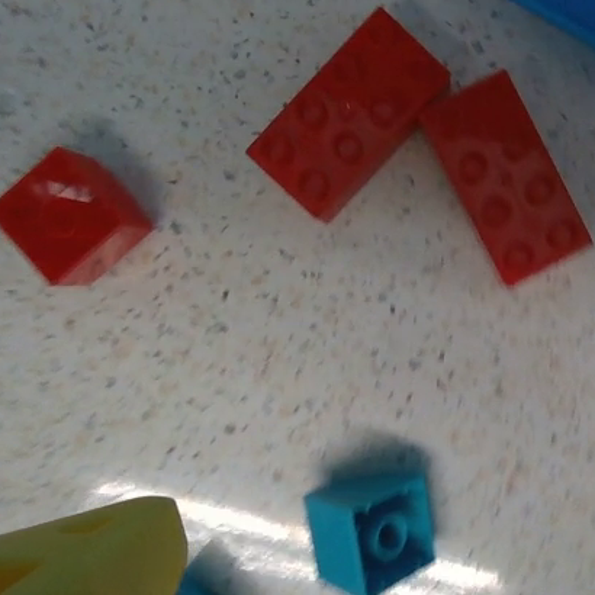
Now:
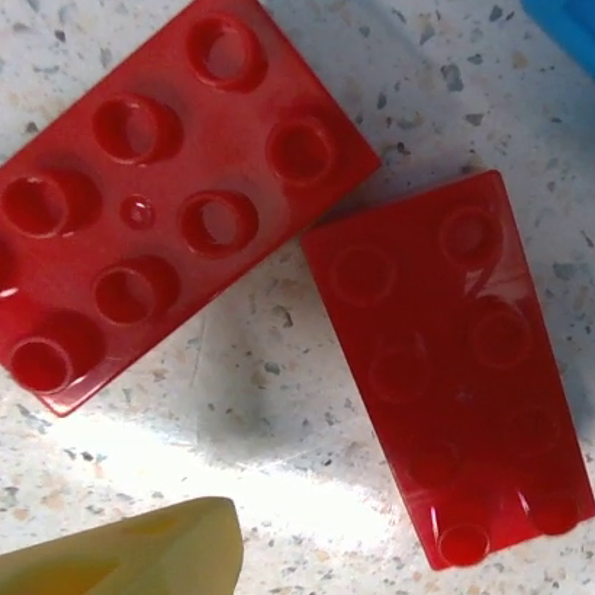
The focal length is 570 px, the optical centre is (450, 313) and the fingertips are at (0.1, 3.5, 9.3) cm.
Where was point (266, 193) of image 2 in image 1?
[404, 90]
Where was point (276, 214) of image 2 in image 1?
[409, 100]
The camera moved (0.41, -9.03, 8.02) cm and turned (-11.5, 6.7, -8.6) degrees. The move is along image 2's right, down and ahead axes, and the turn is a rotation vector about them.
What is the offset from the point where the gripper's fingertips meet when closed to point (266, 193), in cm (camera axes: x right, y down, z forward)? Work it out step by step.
Match in image 1: (404, 90)
Lens distortion: small
Without the rotation = (404, 90) rotated by (11.5, -6.7, 8.6) degrees = (375, -70)
Parallax in y = -70 - 193 = -263 px
Pixels from centre = -70 - 313 = -383 px
Depth = (focal length * move down - pixels from centre * move ahead) / parallax = (570 * (-9.03) - (-383) * 8.02) / (-263) = (-5147.1 - (-3071.66)) / (-263) = -2075.44 / (-263) = 7.9 cm
Right of the camera = (x - centre x) * depth / focal length = (266 - 450) * 7.9 / 570 = -2.6 cm
Down from the camera = (y - centre y) * depth / focal length = (193 - 313) * 7.9 / 570 = -1.7 cm
Offset = (right, down, depth) - fingertips = (-2.6, -1.7, 7.9) - (0.1, 3.5, 9.3) = (-2.7, -5.2, -1.4) cm
Is that point where the fingertips would close? no
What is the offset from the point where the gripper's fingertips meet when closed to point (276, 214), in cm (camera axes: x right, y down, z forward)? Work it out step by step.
Match in image 1: (409, 100)
Lens distortion: small
Without the rotation = (409, 100) rotated by (11.5, -6.7, 8.6) degrees = (379, -56)
Parallax in y = -56 - 214 = -270 px
Pixels from centre = -56 - 313 = -369 px
Depth = (focal length * move down - pixels from centre * move ahead) / parallax = (570 * (-9.03) - (-369) * 8.02) / (-270) = (-5147.1 - (-2959.38)) / (-270) = -2187.72 / (-270) = 8.1 cm
Right of the camera = (x - centre x) * depth / focal length = (276 - 450) * 8.1 / 570 = -2.5 cm
Down from the camera = (y - centre y) * depth / focal length = (214 - 313) * 8.1 / 570 = -1.4 cm
Offset = (right, down, depth) - fingertips = (-2.5, -1.4, 8.1) - (0.1, 3.5, 9.3) = (-2.6, -4.9, -1.2) cm
Is that point where the fingertips would close? no
